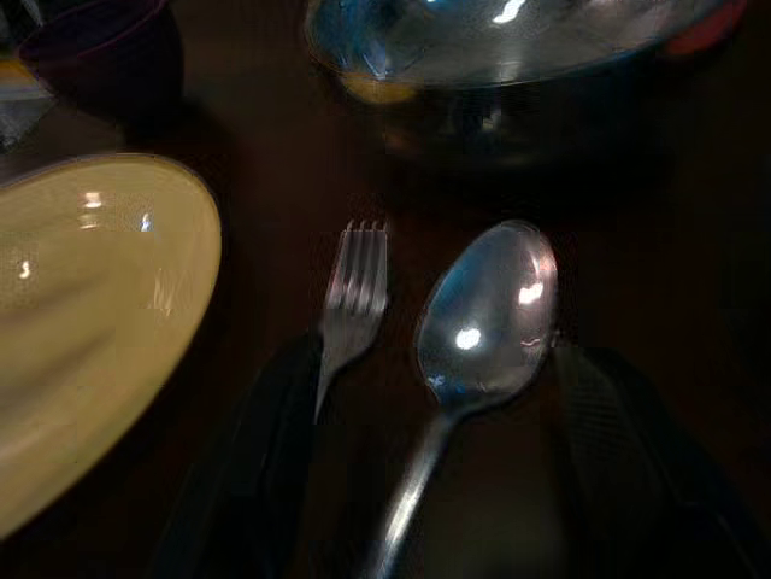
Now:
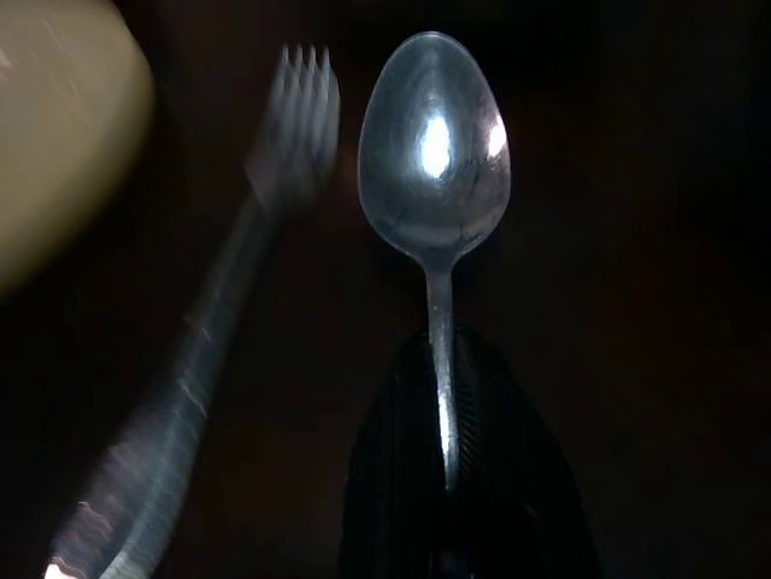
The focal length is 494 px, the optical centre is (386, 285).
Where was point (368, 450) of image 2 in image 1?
on the gripper
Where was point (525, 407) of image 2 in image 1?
on the gripper
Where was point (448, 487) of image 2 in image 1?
on the gripper
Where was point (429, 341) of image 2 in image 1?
on the gripper
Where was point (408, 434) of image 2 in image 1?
on the gripper
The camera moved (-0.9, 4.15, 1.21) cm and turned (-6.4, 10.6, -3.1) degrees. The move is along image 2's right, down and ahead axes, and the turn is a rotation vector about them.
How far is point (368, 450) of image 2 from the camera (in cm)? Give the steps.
In image 1: it moves with the camera, so can't triangulate
Estimated depth ≈ 7.5 cm
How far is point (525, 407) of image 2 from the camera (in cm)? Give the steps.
In image 1: it moves with the camera, so can't triangulate
Estimated depth ≈ 8.1 cm
